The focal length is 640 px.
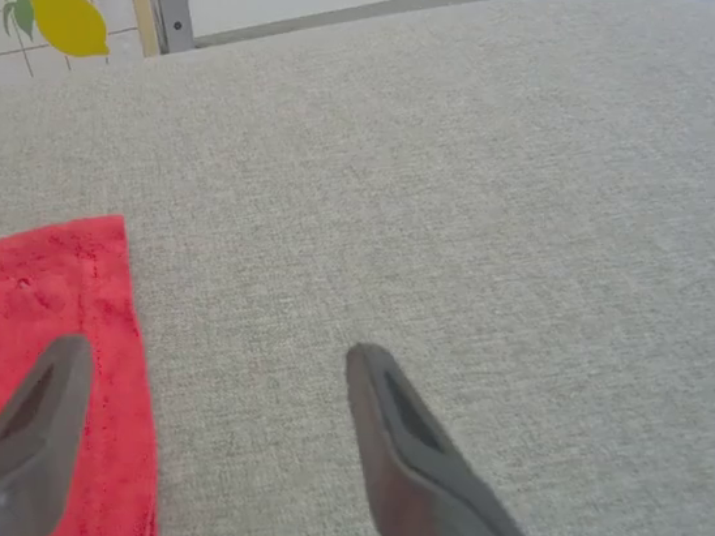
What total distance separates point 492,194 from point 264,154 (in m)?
0.084

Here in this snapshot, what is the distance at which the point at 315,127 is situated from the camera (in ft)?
0.884

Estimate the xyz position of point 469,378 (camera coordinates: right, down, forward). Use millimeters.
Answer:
(28, 29, 177)

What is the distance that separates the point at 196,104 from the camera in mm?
289

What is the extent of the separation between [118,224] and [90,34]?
2.264ft

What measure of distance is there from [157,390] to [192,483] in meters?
0.029

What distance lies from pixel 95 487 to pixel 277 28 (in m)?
1.001

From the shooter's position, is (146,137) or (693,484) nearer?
(693,484)

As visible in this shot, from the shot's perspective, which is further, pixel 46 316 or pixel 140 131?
pixel 140 131

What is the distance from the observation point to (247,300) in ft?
0.630

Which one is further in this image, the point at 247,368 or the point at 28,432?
the point at 247,368

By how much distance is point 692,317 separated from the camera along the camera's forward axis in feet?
0.657

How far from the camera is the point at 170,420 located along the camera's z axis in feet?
0.525

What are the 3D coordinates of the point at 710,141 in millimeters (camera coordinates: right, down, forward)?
(124, -45, 269)

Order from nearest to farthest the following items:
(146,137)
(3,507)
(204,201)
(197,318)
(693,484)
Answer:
(3,507), (693,484), (197,318), (204,201), (146,137)

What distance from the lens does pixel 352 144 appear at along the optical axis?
260mm

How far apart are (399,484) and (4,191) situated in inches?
8.43

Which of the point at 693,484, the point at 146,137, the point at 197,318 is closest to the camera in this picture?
the point at 693,484

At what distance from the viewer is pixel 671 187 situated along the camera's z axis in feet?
0.805

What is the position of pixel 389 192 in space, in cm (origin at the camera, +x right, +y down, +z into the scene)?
(1.0, -2.6, 23.6)

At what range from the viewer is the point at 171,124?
10.74 inches

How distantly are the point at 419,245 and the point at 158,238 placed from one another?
3.35 inches

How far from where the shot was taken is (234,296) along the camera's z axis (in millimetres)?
193
